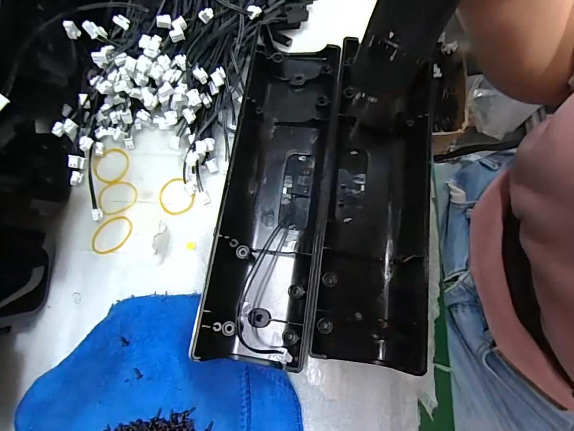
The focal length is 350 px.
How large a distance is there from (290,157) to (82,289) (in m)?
0.185

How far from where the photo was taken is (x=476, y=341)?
0.364 m

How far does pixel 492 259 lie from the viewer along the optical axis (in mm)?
346

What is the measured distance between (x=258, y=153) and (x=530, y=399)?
35.8 centimetres

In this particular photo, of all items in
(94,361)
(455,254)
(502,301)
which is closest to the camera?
(94,361)

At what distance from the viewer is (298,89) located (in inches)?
11.17

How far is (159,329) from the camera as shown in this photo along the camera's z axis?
0.782ft

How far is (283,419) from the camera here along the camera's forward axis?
0.223 meters

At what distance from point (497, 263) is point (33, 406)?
0.395 metres

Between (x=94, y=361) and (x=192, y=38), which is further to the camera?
(x=192, y=38)

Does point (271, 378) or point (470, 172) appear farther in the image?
point (470, 172)

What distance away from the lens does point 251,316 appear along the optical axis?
236 millimetres

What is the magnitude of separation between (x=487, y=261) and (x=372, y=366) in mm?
199

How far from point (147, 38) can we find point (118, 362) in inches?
9.06

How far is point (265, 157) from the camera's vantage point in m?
0.277

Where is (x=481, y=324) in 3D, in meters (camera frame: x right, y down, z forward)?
(0.202, 0.114, 0.359)

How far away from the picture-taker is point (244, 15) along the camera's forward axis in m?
0.279

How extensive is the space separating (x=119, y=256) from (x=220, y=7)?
210mm

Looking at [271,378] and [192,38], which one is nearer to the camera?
[271,378]

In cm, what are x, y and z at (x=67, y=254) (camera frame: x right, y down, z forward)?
(-16.9, 3.0, 26.7)

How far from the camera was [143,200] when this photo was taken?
277 millimetres

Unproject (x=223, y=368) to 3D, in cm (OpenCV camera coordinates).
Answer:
(-4.3, 10.2, 23.1)

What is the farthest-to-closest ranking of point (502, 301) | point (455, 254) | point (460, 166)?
1. point (460, 166)
2. point (455, 254)
3. point (502, 301)
